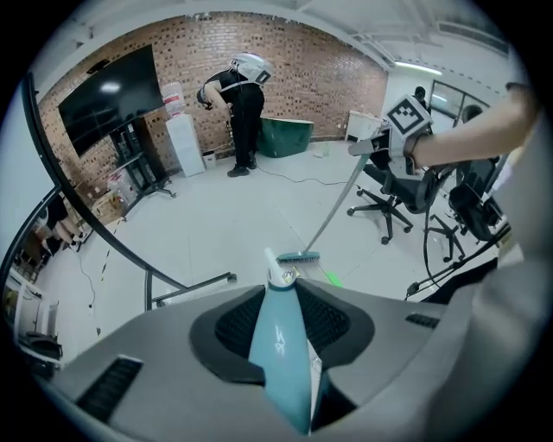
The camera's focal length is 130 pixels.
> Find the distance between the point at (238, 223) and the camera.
103.4 centimeters.
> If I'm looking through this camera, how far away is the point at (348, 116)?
250.2 centimeters.
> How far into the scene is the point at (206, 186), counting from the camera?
144.0 centimeters.
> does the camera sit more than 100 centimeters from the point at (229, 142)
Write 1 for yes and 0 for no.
1
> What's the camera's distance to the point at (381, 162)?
25.4 centimeters.
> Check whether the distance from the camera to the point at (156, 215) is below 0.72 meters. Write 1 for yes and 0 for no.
0
